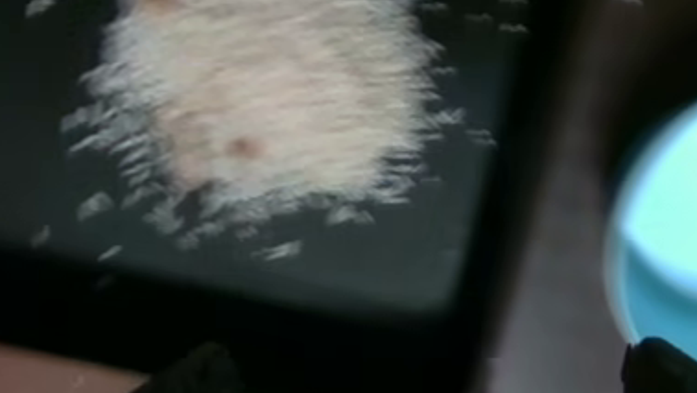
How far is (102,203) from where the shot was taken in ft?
0.848

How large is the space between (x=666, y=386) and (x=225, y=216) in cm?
19.9

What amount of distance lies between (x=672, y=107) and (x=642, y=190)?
0.034 meters

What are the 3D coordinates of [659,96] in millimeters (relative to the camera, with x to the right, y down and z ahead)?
(120, -38, 217)

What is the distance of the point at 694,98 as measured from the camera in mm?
215

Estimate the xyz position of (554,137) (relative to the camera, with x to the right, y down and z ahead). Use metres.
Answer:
(0.081, -0.023, 0.226)

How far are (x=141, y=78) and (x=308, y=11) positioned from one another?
0.071 m

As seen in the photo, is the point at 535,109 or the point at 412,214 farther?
the point at 412,214

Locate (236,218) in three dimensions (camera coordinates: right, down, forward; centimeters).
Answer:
(-4.4, 0.9, 25.3)

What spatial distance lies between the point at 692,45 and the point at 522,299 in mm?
121

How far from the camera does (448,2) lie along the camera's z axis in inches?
8.61

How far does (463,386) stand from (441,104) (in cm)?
10.6

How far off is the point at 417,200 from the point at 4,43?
17.1 cm

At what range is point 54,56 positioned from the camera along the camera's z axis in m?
0.244

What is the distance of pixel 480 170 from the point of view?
0.768 feet

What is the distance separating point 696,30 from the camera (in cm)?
20.8

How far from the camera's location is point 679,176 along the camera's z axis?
8.73 inches

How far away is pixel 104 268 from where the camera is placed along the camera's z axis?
26.7 cm

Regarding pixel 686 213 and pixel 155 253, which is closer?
pixel 686 213

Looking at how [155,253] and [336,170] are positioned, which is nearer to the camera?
[336,170]

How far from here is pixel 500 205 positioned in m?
0.232
